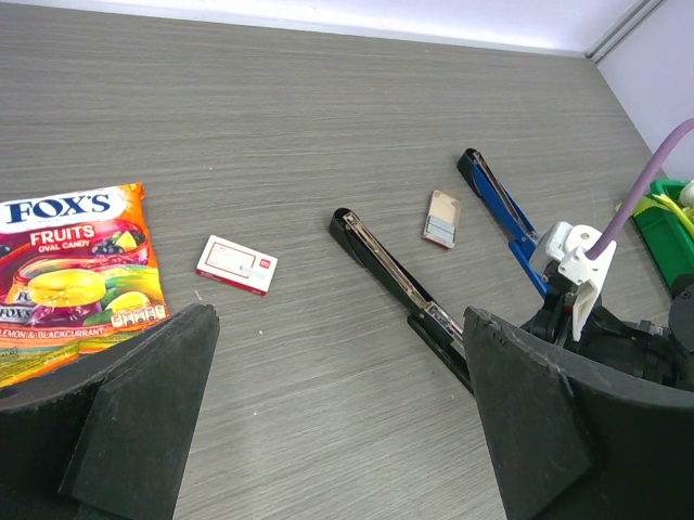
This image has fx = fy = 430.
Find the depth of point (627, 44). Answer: Its depth is about 86.3 cm.
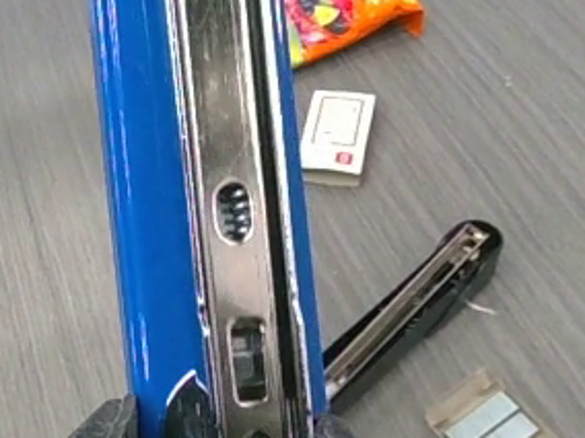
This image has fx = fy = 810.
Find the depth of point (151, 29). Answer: Its depth is about 14.3 cm.
